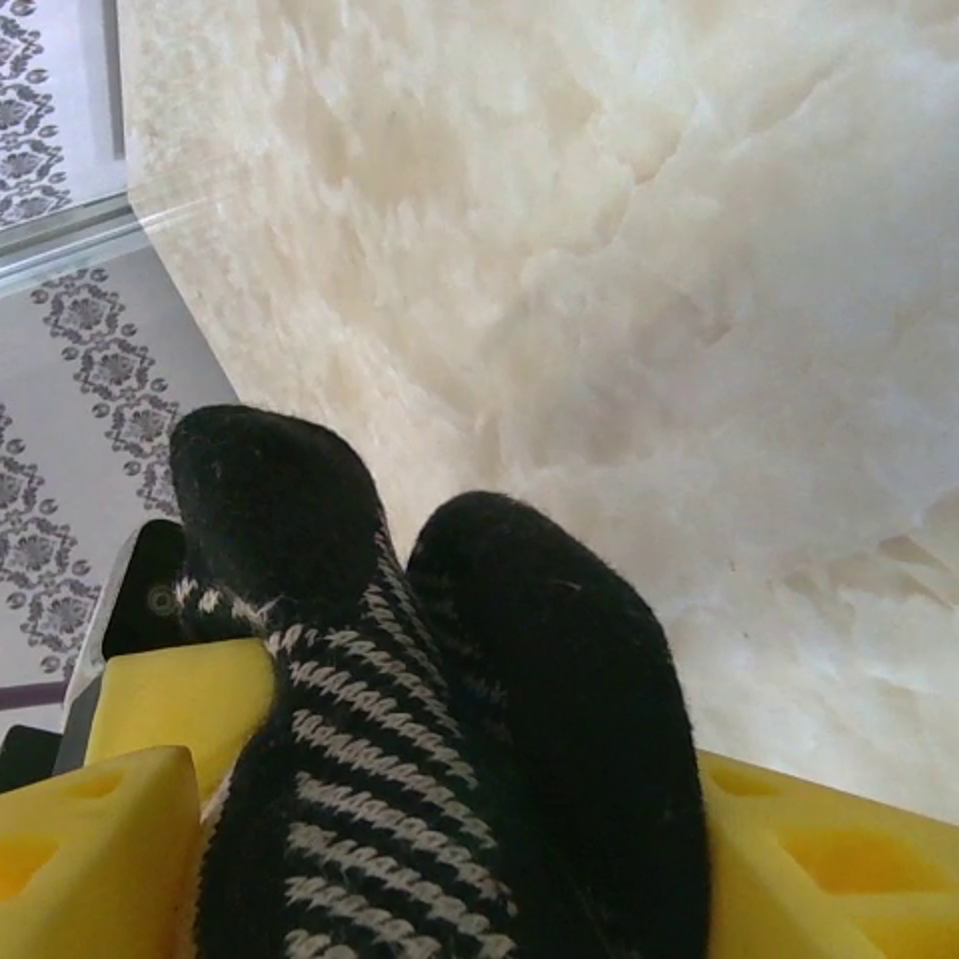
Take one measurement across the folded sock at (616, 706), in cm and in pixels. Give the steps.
Real size ≈ 1.9 cm
Edges: (521, 758), (676, 675)
Size in the image = √((676 - 521)² + (758 - 675)²) = 176 px
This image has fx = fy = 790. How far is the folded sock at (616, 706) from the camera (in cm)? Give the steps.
Depth = focal length × real size / size in the image = 790 × 1.9 / 176 = 8.5 cm
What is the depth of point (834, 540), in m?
0.203
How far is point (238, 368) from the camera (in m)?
0.624
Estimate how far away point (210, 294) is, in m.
0.590
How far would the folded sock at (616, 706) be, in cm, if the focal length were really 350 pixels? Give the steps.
Depth = focal length × real size / size in the image = 350 × 1.9 / 176 = 3.8 cm
